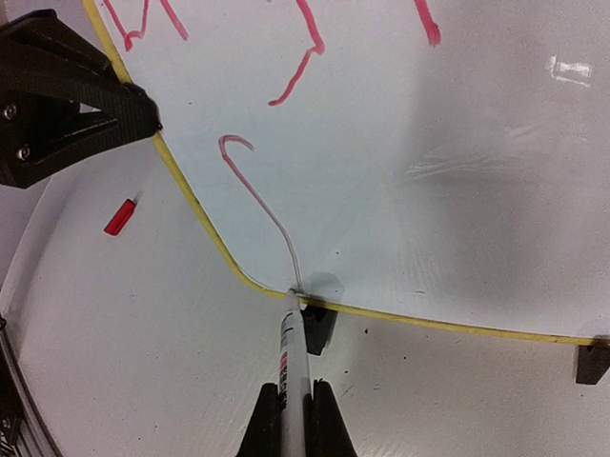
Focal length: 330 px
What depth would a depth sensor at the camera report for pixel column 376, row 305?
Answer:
15.3 cm
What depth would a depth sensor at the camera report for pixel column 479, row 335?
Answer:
15.3 cm
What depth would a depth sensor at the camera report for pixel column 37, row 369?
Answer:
28.5 cm
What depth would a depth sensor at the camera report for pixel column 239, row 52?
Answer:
8.1 cm
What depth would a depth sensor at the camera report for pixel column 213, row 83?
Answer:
9.1 cm
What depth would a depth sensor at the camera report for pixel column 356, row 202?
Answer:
10.8 cm
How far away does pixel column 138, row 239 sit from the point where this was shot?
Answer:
28.1 cm
